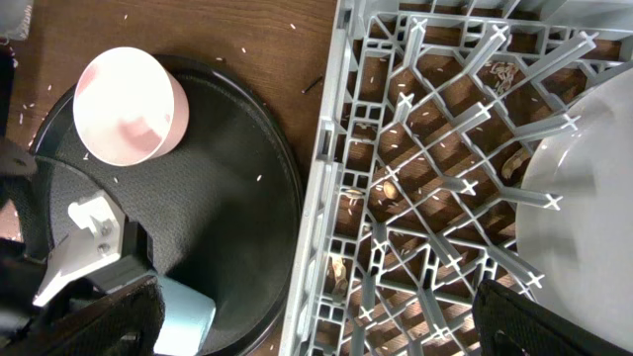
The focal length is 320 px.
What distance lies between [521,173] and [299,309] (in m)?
0.233

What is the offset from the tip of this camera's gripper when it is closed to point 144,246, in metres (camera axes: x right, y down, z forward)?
(-0.131, 0.019, 0.154)

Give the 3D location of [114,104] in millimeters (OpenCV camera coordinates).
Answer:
(-222, -82, 355)

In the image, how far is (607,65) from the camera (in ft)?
0.879

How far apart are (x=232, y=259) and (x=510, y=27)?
0.353 m

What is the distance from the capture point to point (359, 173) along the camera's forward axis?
310mm

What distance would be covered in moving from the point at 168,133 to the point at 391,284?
264 mm

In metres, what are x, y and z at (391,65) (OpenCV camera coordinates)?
(0.074, -0.106, 0.305)

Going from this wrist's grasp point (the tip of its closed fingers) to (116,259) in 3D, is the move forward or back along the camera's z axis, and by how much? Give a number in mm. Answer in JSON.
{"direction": "forward", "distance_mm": 132}

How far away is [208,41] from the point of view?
1.176ft

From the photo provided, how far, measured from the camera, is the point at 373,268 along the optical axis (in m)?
0.312

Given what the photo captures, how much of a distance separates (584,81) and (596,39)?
0.039 m

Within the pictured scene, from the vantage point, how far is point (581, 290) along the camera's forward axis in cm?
22.7

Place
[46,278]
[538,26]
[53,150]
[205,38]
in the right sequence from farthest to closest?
1. [53,150]
2. [205,38]
3. [538,26]
4. [46,278]

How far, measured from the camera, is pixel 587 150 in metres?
0.237

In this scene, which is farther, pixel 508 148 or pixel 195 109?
pixel 195 109

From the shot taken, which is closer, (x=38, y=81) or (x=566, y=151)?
(x=566, y=151)

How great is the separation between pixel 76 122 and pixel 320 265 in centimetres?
29.4

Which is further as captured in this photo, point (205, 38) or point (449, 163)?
point (205, 38)

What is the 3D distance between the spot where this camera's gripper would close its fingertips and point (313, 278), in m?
0.193

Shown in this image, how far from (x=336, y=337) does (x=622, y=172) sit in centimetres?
27.4

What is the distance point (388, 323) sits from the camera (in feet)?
1.059

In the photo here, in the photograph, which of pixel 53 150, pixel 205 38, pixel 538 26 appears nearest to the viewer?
pixel 538 26

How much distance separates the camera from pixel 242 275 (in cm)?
35.1

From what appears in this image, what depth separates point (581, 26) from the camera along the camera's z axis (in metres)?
0.269

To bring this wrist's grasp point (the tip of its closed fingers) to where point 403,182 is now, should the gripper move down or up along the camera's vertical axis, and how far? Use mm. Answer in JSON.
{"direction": "up", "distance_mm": 30}

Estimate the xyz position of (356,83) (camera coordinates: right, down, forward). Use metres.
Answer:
(0.042, -0.091, 0.313)
